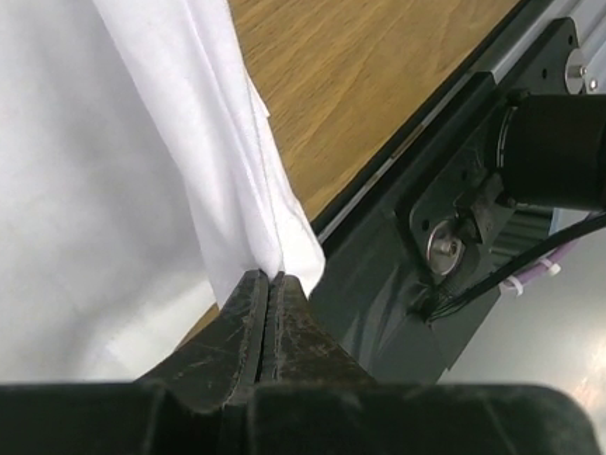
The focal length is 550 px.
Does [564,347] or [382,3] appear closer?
[382,3]

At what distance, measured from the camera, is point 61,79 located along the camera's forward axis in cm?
15.5

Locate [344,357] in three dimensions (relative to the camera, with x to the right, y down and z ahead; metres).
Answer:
(0.007, 0.021, 0.089)

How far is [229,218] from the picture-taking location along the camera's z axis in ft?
0.489

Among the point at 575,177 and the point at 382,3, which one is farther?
the point at 575,177

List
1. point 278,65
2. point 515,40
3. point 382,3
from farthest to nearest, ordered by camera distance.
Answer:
point 515,40 > point 382,3 > point 278,65

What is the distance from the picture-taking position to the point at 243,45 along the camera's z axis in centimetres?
19.7

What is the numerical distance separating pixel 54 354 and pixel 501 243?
0.270 m

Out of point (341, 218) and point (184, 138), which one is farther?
point (341, 218)

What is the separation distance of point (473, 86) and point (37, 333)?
0.814 ft

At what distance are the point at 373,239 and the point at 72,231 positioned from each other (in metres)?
0.145

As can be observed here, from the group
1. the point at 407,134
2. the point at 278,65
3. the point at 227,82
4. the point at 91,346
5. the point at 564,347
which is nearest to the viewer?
the point at 227,82

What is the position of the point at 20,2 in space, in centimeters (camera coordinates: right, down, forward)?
(-7.6, -6.1, 14.5)

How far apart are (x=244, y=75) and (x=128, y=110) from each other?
0.047 m

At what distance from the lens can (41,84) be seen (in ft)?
0.498

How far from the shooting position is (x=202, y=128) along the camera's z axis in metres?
0.145

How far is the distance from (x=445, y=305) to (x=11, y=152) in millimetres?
225

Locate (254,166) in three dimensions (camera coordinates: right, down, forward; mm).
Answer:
(-13, -16, 145)

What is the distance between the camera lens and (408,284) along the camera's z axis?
288 millimetres

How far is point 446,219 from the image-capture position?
291mm

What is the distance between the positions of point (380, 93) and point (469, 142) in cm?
7.1

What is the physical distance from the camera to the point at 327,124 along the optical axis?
0.759ft

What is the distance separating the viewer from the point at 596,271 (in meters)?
0.472
